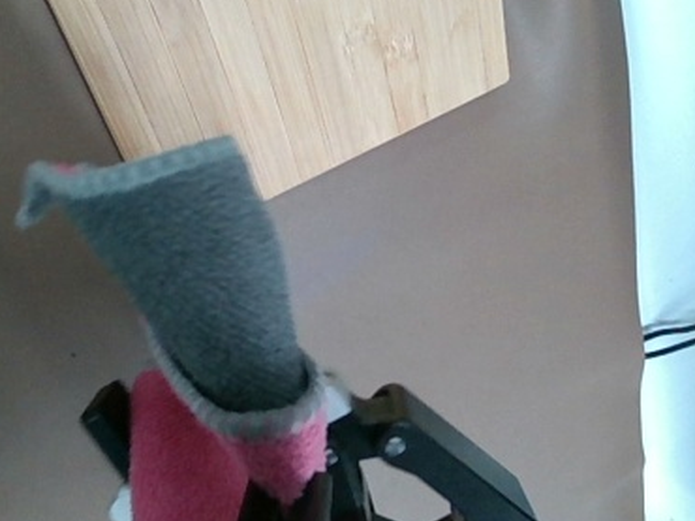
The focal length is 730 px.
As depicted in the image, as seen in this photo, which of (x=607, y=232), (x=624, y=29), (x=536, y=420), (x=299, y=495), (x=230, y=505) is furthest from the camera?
(x=536, y=420)

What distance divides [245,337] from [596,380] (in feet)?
2.090

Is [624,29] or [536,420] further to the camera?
[536,420]

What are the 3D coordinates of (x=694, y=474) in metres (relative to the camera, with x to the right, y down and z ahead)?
(0.444, 0.275, 0.933)

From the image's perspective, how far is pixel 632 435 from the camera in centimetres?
79.8

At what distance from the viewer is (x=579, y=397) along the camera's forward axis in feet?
2.327

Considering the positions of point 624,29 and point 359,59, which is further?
point 624,29

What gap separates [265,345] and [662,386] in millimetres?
741

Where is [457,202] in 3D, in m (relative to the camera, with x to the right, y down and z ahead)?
(0.076, -0.040, 0.509)

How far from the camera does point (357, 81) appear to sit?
1.381 feet

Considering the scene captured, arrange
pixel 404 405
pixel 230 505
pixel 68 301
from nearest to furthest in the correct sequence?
1. pixel 230 505
2. pixel 404 405
3. pixel 68 301

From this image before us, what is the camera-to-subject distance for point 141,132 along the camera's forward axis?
37.4 cm

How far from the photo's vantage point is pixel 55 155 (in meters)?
0.363

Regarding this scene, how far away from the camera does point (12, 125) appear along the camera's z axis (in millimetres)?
346

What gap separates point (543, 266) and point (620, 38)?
180mm

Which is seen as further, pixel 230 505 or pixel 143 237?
pixel 230 505

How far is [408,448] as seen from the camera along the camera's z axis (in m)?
0.231

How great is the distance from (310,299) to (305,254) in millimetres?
36

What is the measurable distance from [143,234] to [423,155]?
14.39 inches

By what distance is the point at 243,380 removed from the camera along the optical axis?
14.2 cm

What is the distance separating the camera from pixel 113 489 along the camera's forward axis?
47.8 cm

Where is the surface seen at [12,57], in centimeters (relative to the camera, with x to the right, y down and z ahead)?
(-15.5, -9.4, 33.3)

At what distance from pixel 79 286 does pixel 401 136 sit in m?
0.212
